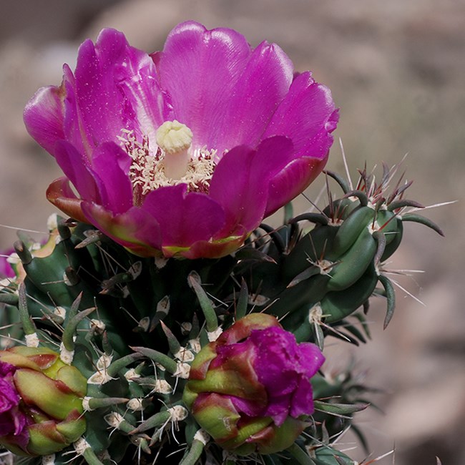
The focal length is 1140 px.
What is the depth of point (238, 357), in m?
0.206
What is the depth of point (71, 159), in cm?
21.2
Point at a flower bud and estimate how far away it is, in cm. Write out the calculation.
Position in the image: (253, 386)
Edges: (224, 448), (280, 326)
Apparent size = sqrt((280 - 224)^2 + (448 - 326)^2) = 134 px
Physical size ≈ 2.4 cm
Depth = focal length * physical size / apparent size = 1140 * 2.4 / 134 = 20.4 cm
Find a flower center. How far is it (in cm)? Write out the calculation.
Position in the image: (167, 161)
Edges: (131, 158), (215, 164)
Apparent size = sqrt((215 - 131)^2 + (164 - 158)^2) = 84 px
Physical size ≈ 1.9 cm
Depth = focal length * physical size / apparent size = 1140 * 1.9 / 84 = 25.8 cm
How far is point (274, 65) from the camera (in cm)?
24.1
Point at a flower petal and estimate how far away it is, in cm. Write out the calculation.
Position in the image: (202, 77)
Edges: (201, 24), (201, 146)
Apparent size = 146 - 24 = 122 px
Physical size ≈ 2.7 cm
Depth = focal length * physical size / apparent size = 1140 * 2.7 / 122 = 25.2 cm
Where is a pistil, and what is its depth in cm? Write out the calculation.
Position in the image: (174, 148)
Edges: (172, 121), (177, 179)
Apparent size = sqrt((177 - 172)^2 + (179 - 121)^2) = 58 px
Physical size ≈ 1.2 cm
Depth = focal length * physical size / apparent size = 1140 * 1.2 / 58 = 23.6 cm
